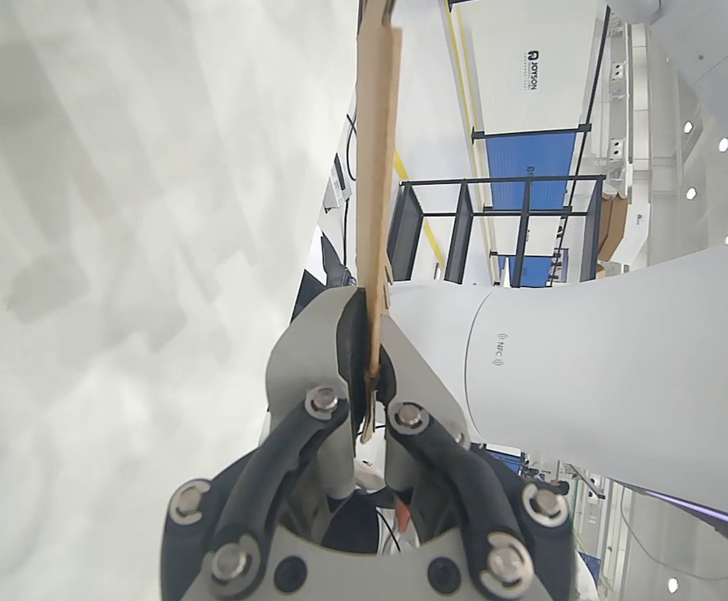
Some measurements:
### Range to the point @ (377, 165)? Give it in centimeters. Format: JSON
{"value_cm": 9.2}

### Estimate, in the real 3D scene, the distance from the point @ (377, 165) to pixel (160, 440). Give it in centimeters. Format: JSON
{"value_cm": 24.1}

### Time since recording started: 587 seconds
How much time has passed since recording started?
587 seconds have passed since recording started.

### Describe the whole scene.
A two-fingered gripper holds a thin brown piece that looks like cardboard or wood, seen edge-on, with a pale blank surface filling the left side. On the right is a large white robot arm part, with a black frame and blue and white panels behind it. The room appears turned on its side and has bright ceiling lights.

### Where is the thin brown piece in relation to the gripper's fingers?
The thin brown piece is held between the two gripper fingers.

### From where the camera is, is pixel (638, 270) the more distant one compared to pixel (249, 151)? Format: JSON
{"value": true}

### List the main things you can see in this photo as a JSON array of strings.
["robot gripper", "thin brown board", "white robot arm", "black metal shelf frame", "blue and white panels", "yellow floor line", "ceiling lights", "pale grey surface"]

